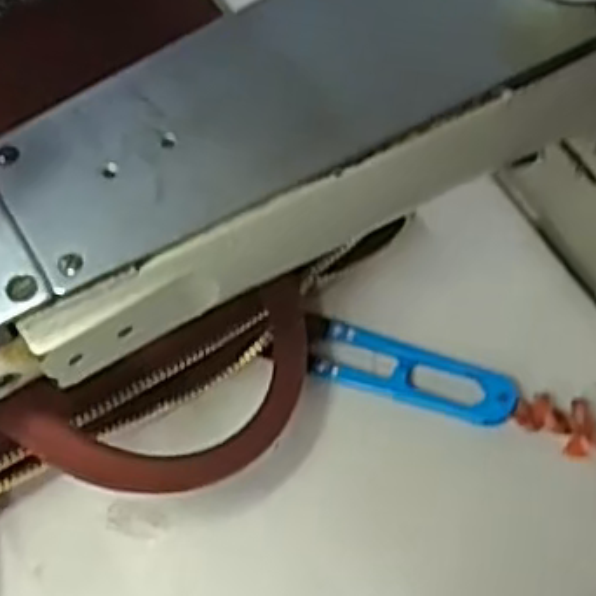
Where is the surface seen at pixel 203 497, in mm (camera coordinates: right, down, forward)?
(-31, 65, 347)

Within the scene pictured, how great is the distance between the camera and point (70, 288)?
22.9 cm

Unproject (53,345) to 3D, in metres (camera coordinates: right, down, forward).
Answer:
(-0.054, 0.010, 0.234)

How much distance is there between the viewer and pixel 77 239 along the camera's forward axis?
23.2cm

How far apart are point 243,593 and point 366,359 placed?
0.087 m

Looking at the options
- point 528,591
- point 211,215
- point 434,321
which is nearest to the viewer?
point 211,215

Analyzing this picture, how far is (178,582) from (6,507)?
0.062 meters

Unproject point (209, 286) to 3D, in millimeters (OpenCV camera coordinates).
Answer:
(-21, -3, 249)

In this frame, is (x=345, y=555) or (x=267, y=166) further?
(x=345, y=555)

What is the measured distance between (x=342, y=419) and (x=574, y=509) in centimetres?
8.2

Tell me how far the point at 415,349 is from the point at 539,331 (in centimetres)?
4.4

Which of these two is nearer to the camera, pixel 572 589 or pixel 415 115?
pixel 415 115

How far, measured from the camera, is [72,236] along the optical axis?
0.232 metres

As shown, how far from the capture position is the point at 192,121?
0.796 ft

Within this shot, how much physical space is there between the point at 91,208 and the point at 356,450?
5.87 inches

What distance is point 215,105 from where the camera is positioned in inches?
9.61

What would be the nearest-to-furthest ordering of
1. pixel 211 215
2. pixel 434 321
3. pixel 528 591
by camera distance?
1. pixel 211 215
2. pixel 528 591
3. pixel 434 321

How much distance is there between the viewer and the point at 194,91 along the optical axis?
0.246 metres

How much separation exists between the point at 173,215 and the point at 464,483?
0.511ft

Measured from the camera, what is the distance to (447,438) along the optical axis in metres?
0.345

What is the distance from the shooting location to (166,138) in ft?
0.790

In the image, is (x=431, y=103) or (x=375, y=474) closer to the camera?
(x=431, y=103)

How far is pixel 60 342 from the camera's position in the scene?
234 millimetres
